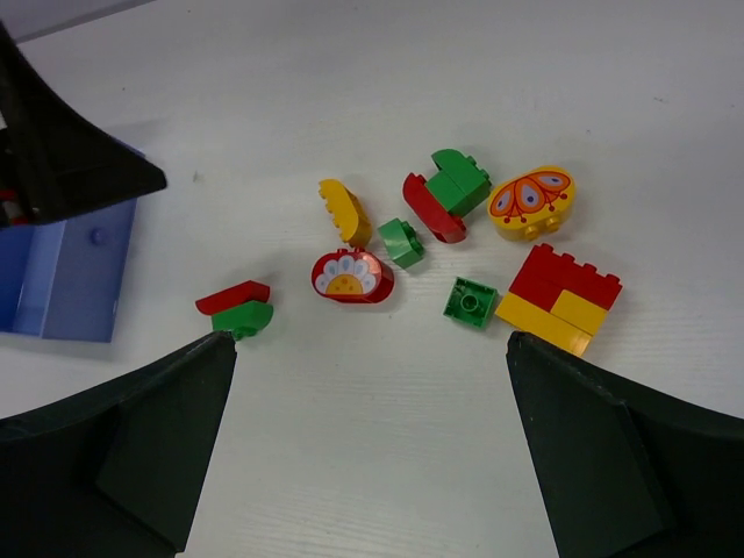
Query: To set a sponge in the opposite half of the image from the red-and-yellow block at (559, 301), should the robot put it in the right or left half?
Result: left
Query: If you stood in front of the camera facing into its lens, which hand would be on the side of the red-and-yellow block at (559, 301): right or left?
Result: left
